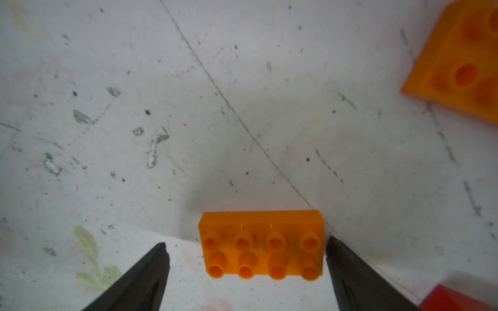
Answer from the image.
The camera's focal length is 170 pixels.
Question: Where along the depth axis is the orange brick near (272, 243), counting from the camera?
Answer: 8.6 cm

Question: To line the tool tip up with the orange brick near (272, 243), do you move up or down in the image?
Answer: Up

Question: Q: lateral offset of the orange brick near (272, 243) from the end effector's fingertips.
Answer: 1.2 cm right

